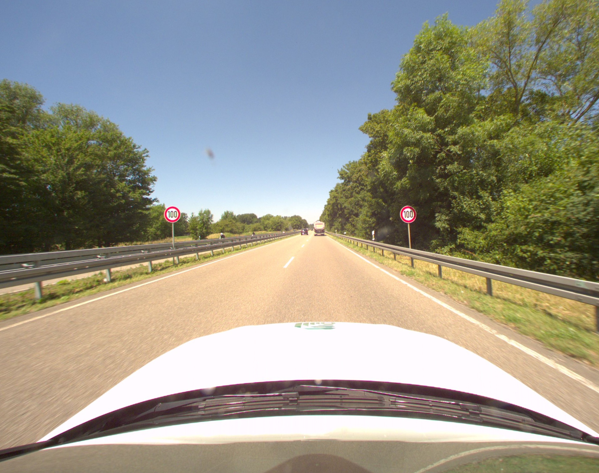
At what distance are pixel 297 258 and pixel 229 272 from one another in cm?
458

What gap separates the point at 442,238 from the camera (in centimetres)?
1167

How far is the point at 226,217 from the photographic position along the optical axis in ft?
257

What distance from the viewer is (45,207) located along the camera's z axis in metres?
25.7

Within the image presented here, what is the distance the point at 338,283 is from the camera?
22.8ft

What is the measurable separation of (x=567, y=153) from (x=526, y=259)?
2.79 metres

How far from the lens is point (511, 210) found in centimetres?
639

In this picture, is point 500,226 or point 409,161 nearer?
point 500,226

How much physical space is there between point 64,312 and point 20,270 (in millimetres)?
2422

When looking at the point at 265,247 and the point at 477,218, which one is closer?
the point at 477,218

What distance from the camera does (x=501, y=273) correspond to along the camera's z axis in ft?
15.5

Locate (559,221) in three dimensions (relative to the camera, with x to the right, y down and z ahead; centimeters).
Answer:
(569, -33, 520)

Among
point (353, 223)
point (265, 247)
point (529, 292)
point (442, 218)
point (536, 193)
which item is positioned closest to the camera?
point (529, 292)

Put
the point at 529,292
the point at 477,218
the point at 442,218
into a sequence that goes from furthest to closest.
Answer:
the point at 442,218
the point at 477,218
the point at 529,292

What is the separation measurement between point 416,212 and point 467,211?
86.3 inches

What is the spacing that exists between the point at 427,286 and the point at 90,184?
3145cm

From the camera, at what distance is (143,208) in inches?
1318

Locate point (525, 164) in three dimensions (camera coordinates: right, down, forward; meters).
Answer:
(9.34, -2.91, 9.77)

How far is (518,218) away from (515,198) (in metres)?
1.07

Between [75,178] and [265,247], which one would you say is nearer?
[265,247]

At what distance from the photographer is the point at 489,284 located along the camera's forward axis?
6.05 meters

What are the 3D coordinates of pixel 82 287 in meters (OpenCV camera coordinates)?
(-6.10, 1.40, 7.49)

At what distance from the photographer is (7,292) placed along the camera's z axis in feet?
21.8
